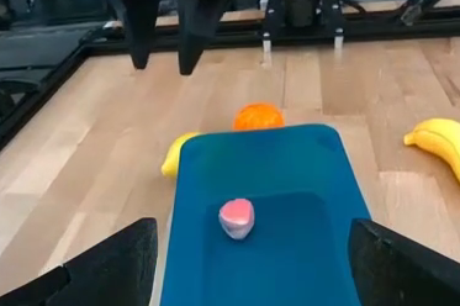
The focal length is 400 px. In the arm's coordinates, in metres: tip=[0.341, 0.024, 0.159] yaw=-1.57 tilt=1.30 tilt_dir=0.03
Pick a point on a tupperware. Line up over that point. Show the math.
Tupperware: pixel (271, 264)
Going straight down, the gripper lands: below the image
Error right in the image: about 0.011 m
Error up in the image: about 0.127 m
Image right, in the arm's axes = (cos(yaw), sin(yaw)) = (cos(-1.57), sin(-1.57)) = (0.001, -1.000)
Image up, in the arm's axes = (-sin(yaw), cos(yaw)) = (1.000, 0.001)
Move = error right * image right + error up * image up = 0.011 * (0.001, -1.000) + 0.127 * (1.000, 0.001) = (0.127, -0.011) m
Target = tip + move = (0.341, 0.024) + (0.127, -0.011) = (0.468, 0.013) m
Distance to move = sqrt(0.127^2 + (-0.011)^2) = 0.127 m
Lined up before the move (within 0.02 m)? 0.127 >= 0.02, so no
